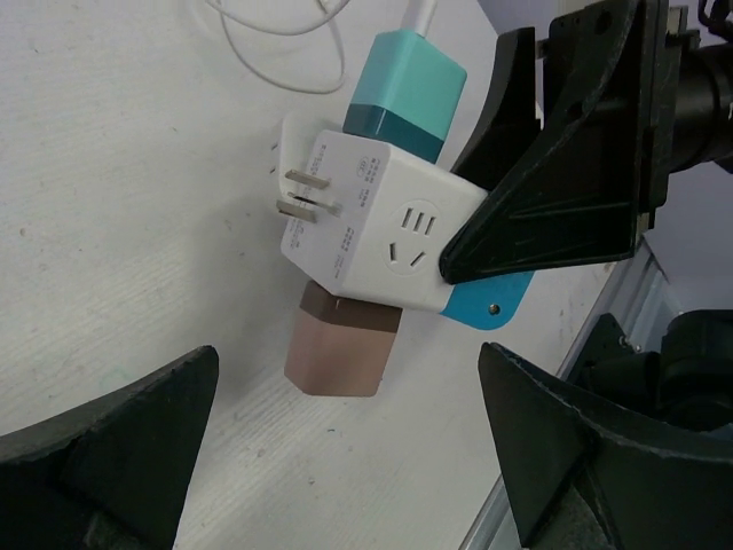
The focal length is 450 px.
pixel (521, 363) range from camera ... 0.120 meters
pixel (138, 515) z distance from camera ... 0.096 meters
distance camera to pixel (259, 469) ... 0.242 meters
pixel (71, 201) observed depth ... 0.225 meters
pixel (328, 253) depth ... 0.177 meters
distance from camera to pixel (448, 520) ... 0.306 meters
pixel (162, 311) distance to camera ... 0.236 meters
